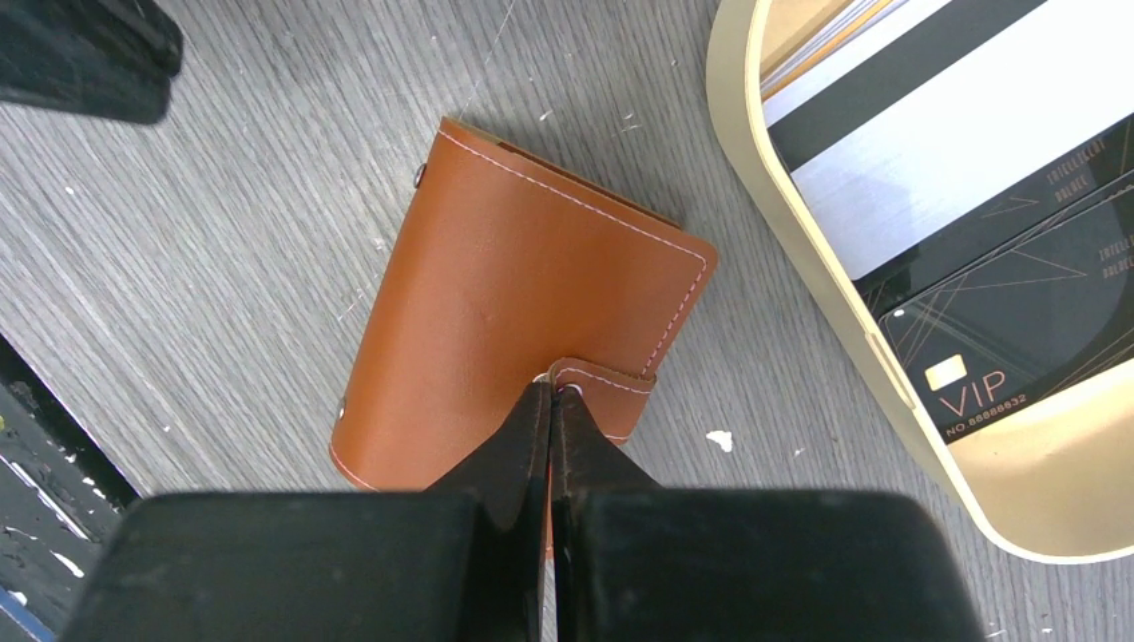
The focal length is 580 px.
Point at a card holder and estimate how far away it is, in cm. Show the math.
Location: (544, 281)
Edge pixels: (380, 290), (640, 412)
Size in pixels = sqrt((640 - 380)^2 + (412 - 290)^2) = 287 px
Physical size: about 7.6 cm
Distance = focal length * physical size / size in pixels = 580 * 7.6 / 287 = 15.4 cm
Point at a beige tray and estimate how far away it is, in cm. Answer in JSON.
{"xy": [1037, 474], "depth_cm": 18.2}
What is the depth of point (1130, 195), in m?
0.15
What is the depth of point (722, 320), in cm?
17.5
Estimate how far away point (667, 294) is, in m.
0.14
